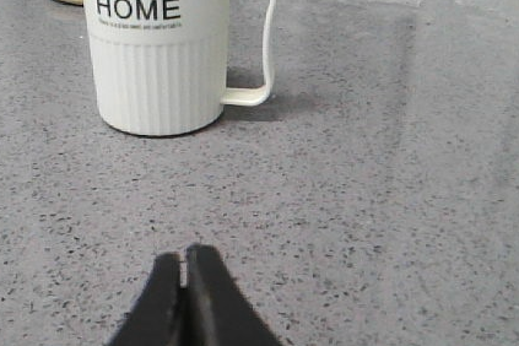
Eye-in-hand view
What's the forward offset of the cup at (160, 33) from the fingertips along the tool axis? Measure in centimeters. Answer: Around 20.9 cm.
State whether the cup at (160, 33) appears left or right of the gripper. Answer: Left.
